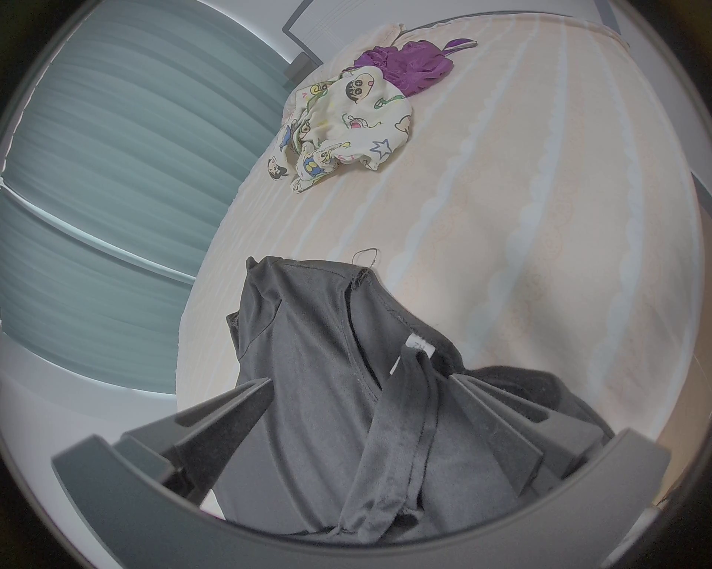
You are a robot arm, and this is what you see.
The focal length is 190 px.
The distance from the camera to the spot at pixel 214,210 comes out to 1145 millimetres.
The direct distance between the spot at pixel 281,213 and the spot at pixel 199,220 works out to 1282 millimetres.
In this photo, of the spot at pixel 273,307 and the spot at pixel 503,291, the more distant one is the spot at pixel 273,307.
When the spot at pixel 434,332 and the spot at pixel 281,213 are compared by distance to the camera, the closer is the spot at pixel 434,332.
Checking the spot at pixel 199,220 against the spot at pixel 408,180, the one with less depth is the spot at pixel 408,180.
